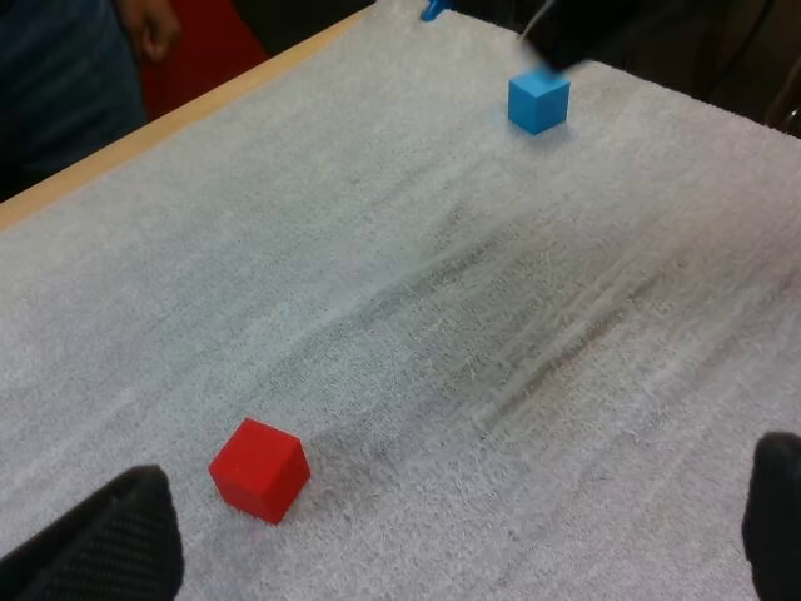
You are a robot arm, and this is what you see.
Query: How much jaw opening does the red cube @ x=260, y=470 require?
Result: 5.3 centimetres.
Query: Depth of the blue cube @ x=538, y=102 from the viewer?
Result: 68.1 centimetres.
Query: Estimate the distance that separates the blue cube @ x=538, y=102 and the red cube @ x=260, y=470.
Result: 41.9 centimetres.
